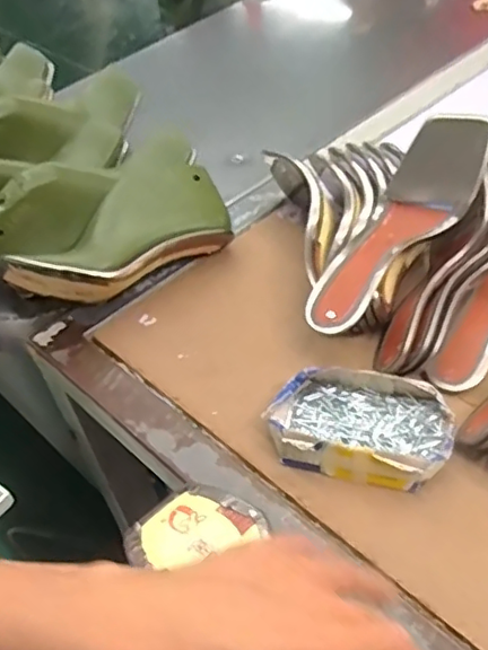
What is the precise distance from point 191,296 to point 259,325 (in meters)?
0.080

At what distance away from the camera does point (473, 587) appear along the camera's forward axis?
39.3cm

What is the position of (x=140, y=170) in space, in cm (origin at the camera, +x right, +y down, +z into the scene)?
(-9.8, -14.2, 64.9)

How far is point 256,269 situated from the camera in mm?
630

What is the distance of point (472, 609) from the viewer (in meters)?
0.383

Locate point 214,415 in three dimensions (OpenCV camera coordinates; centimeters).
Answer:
(-2.4, 7.4, 51.5)

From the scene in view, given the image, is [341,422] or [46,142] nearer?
[341,422]

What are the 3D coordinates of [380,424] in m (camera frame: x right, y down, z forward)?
(0.102, 0.076, 0.480)

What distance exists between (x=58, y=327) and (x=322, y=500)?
1.014 feet

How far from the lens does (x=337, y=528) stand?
432 mm

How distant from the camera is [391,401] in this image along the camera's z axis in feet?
1.631

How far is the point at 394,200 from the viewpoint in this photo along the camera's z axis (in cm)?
59.7

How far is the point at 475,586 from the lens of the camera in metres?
0.394

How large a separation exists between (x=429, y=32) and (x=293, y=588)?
1112 millimetres

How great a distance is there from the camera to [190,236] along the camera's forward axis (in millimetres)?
624

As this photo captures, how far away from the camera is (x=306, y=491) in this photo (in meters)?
0.457

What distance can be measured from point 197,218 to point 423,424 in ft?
0.960

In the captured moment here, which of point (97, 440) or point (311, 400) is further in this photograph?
point (97, 440)

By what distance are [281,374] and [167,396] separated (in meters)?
0.097

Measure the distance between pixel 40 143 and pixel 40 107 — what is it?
0.038m

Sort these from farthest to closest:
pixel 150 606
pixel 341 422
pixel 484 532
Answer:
pixel 341 422, pixel 484 532, pixel 150 606

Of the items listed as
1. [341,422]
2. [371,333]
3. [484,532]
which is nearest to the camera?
[484,532]

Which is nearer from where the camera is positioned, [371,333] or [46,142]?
[371,333]
